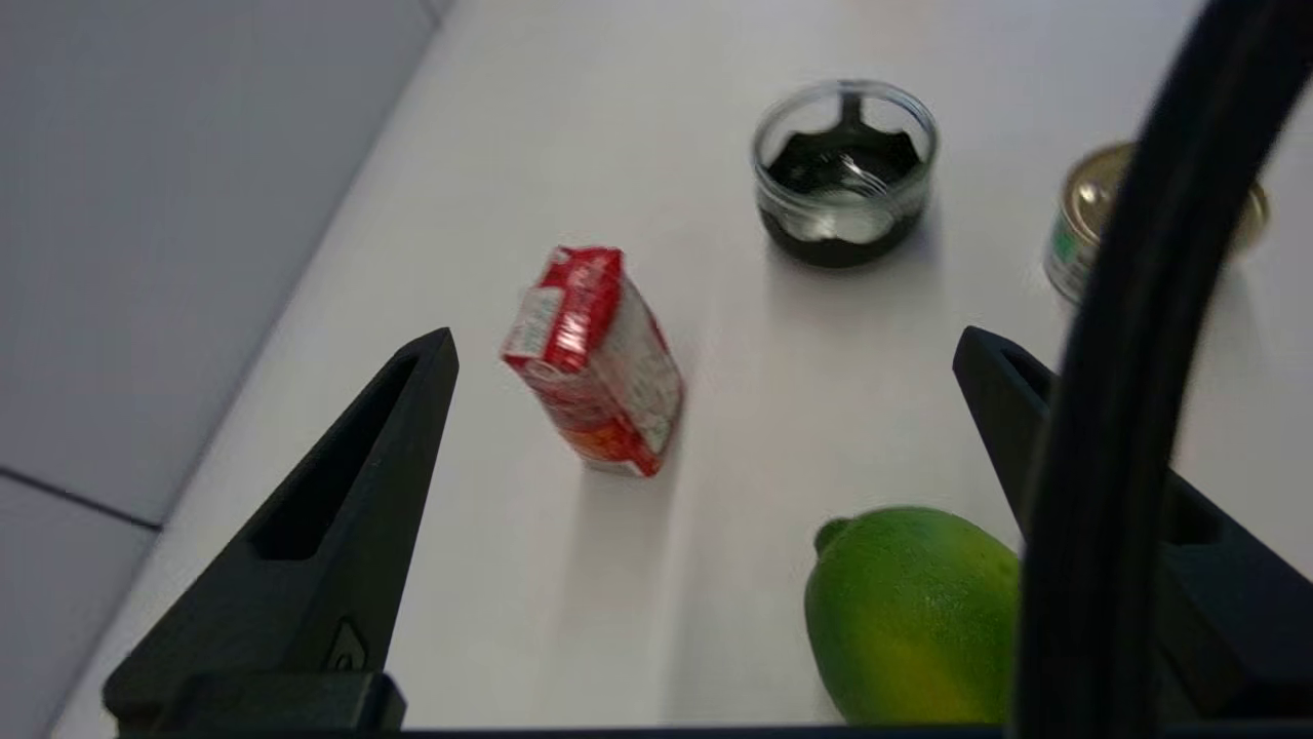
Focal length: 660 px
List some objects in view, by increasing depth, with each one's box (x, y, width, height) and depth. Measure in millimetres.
- green fruit: [805, 507, 214, 217]; 171 mm
- red juice box: [502, 246, 181, 230]; 213 mm
- small tin can: [1044, 143, 225, 160]; 255 mm
- clear glass bowl: [752, 80, 186, 187]; 305 mm

